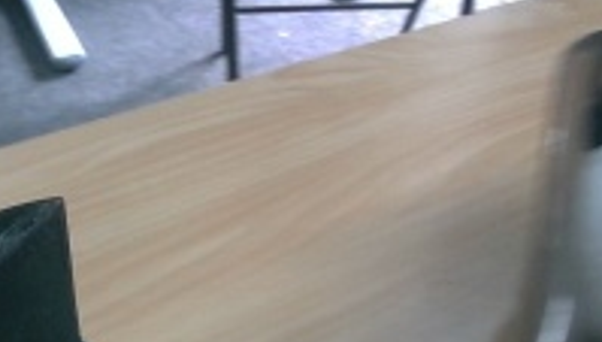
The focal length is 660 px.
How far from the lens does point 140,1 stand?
171.0 centimetres

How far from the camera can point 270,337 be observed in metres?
0.288

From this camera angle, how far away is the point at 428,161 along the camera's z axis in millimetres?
375

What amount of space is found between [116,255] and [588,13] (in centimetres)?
39.6

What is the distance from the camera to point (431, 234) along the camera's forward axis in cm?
33.6

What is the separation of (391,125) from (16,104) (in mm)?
1202

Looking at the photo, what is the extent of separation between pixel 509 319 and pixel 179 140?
0.669 ft

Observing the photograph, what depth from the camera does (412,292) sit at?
30.9cm

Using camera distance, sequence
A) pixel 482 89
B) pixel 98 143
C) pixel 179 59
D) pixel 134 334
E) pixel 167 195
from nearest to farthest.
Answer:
pixel 134 334
pixel 167 195
pixel 98 143
pixel 482 89
pixel 179 59

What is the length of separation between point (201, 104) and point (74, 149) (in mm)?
80

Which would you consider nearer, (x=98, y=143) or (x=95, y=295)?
(x=95, y=295)

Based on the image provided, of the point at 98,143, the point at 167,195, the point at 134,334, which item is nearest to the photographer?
the point at 134,334

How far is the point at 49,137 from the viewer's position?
0.379 m

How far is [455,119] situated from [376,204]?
0.092 meters

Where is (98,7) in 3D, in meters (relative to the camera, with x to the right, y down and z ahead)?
(-0.510, -0.409, 1.688)

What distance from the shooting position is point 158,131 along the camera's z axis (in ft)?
1.265

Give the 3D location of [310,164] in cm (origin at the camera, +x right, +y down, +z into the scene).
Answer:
(0.5, -0.3, 37.0)

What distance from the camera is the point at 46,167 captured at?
0.361 meters

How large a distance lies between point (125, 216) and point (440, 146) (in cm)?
18.2

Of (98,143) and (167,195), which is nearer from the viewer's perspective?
(167,195)

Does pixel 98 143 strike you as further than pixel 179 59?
No

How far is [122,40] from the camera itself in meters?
1.582

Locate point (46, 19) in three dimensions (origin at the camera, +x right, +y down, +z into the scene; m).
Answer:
(-0.595, -0.353, 1.571)
